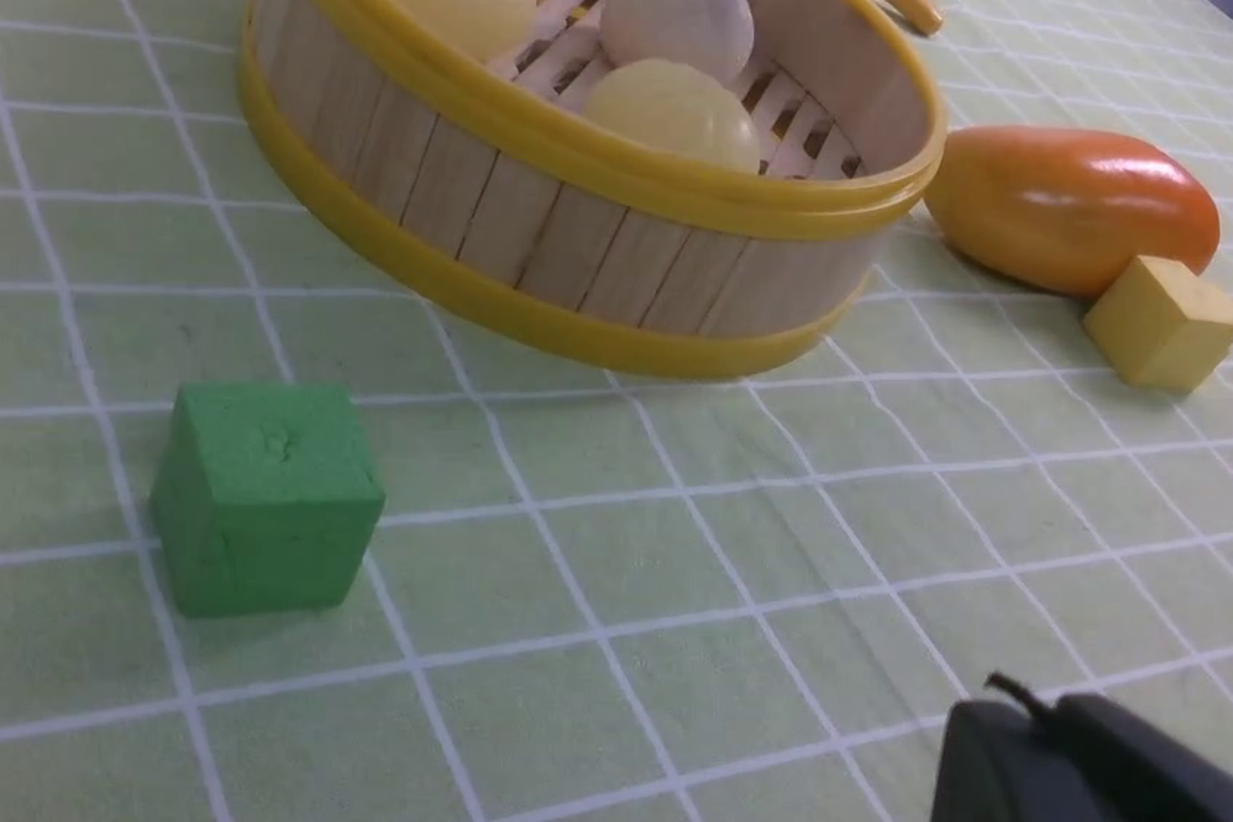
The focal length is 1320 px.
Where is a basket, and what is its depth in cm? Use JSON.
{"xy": [586, 240], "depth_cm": 34.5}
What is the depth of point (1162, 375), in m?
0.48
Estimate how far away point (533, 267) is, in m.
0.35
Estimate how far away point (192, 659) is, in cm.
25.8
